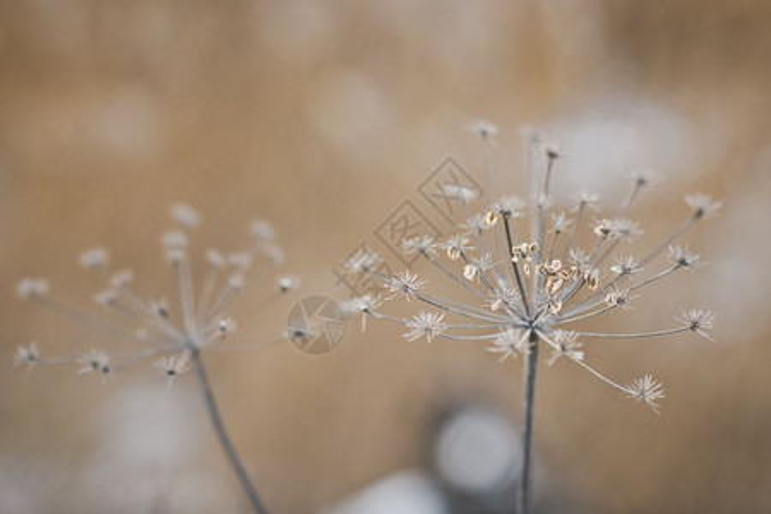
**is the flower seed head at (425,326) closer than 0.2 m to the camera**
No.

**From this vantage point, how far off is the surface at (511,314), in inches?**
It's about 11.7 in away.

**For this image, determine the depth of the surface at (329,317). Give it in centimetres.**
I'd estimate 36.3 cm.

